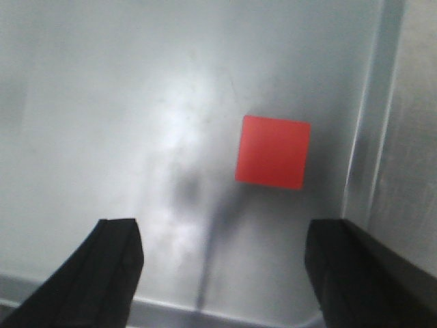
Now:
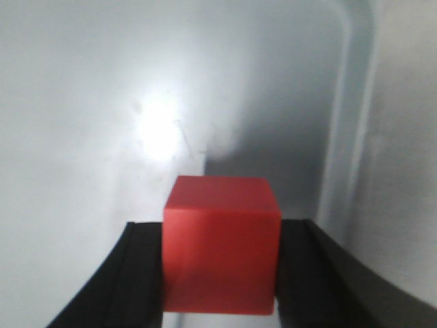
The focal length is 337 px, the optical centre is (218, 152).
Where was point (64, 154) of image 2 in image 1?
[126, 95]
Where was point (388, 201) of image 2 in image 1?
[412, 151]
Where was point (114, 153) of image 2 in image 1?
[169, 96]
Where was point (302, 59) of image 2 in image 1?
[340, 19]
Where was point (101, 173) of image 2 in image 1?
[157, 113]
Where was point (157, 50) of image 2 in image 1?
[213, 7]
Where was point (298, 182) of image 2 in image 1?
[332, 129]
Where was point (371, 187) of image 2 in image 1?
[398, 138]
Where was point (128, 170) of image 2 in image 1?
[180, 112]
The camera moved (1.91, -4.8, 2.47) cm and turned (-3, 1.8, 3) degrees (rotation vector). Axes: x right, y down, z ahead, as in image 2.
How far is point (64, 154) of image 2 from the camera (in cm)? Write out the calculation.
In image 1: (126, 95)
Lens distortion: small
Corrected for the turn = (126, 95) rotated by (3, -1.8, -3) degrees = (110, 81)
Parallax in y = 81 - 154 = -73 px
Pixels from centre = 81 - 152 = -71 px
Depth = (focal length · move down - pixels from centre · move ahead) / parallax = (337 · (-4.8) - (-71) · 2.47) / (-73) = (-1617.6 - (-175.37)) / (-73) = -1442.23 / (-73) = 19.8 cm
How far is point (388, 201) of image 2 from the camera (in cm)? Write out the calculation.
In image 1: (412, 151)
Lens distortion: small
Corrected for the turn = (412, 151) rotated by (3, -1.8, -3) degrees = (398, 124)
Parallax in y = 124 - 201 = -77 px
Pixels from centre = 124 - 152 = -28 px
Depth = (focal length · move down - pixels from centre · move ahead) / parallax = (337 · (-4.8) - (-28) · 2.47) / (-77) = (-1617.6 - (-69.16)) / (-77) = -1548.44 / (-77) = 20.1 cm
